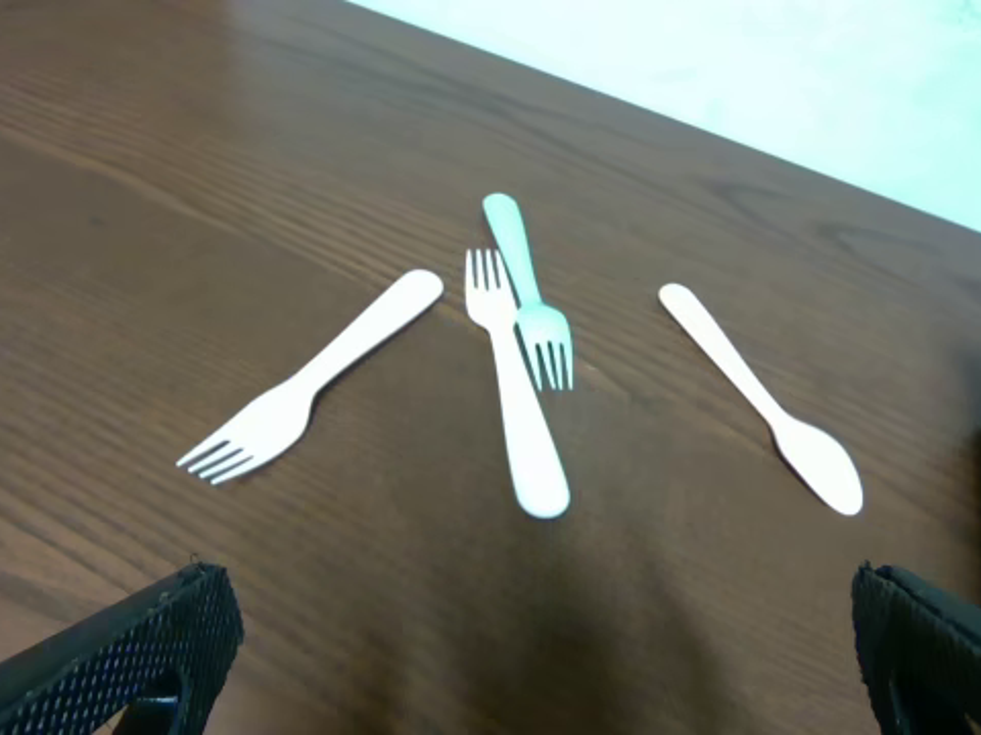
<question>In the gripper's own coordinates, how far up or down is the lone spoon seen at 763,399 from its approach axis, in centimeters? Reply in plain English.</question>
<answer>The gripper's vertical error to the lone spoon seen at 763,399, expressed in its own frame, is 9.2 cm down.</answer>
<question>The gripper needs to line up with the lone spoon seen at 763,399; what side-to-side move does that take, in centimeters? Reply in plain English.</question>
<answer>Measured sideways from the fingers, the position of the lone spoon seen at 763,399 is 11.6 cm to the right.</answer>
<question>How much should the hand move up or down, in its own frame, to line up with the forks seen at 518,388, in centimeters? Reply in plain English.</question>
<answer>For the arm to point straight at the forks seen at 518,388, its up/down shift in gripper coordinates is 7.2 cm down.</answer>
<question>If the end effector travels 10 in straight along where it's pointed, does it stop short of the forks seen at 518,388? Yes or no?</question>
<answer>No.</answer>
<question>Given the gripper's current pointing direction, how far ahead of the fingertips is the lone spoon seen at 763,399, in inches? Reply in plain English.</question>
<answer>The fingertips would draw level with the lone spoon seen at 763,399 after a forward move of 9.0 in.</answer>
